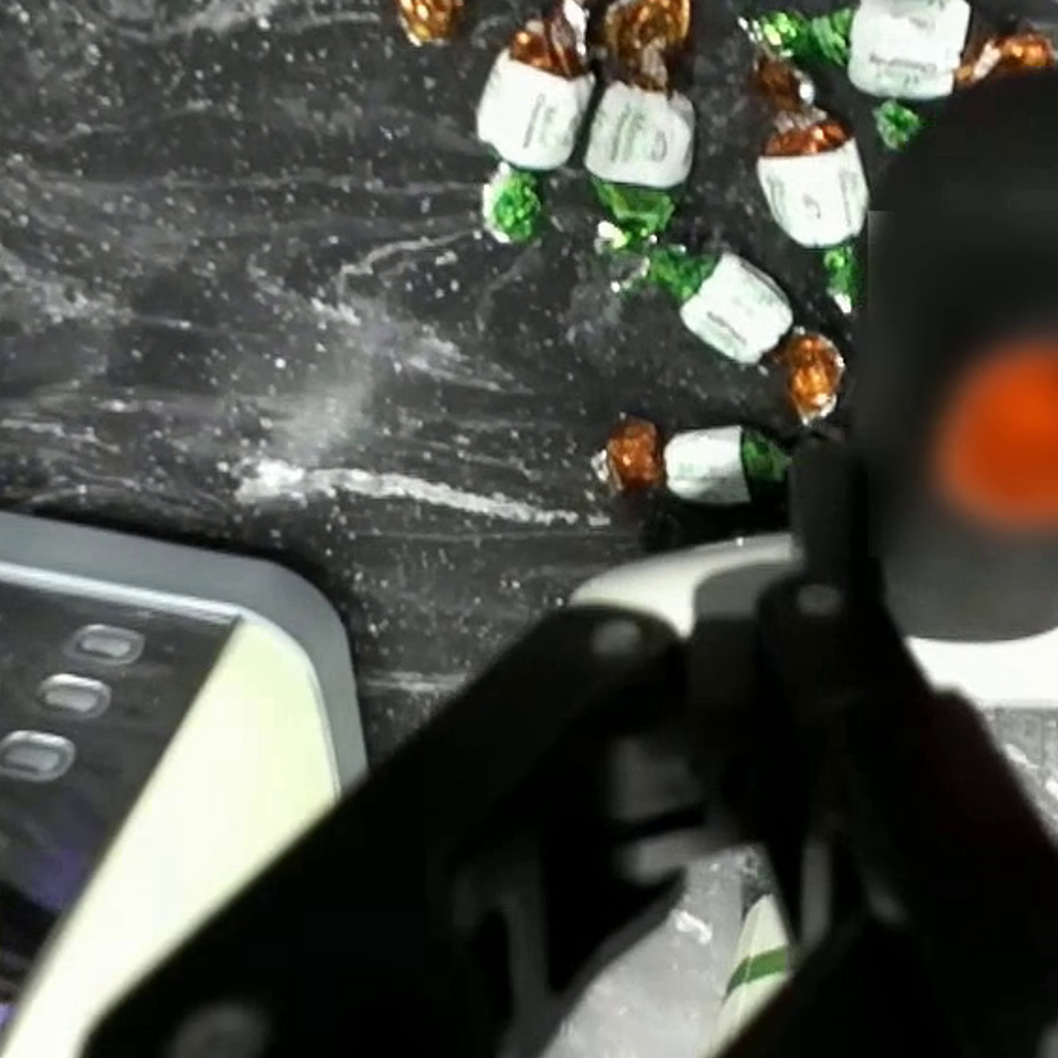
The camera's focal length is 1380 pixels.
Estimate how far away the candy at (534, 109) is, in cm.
27.9
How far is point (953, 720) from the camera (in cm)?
10.1
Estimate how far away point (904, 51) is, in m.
0.267
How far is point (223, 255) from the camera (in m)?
0.325
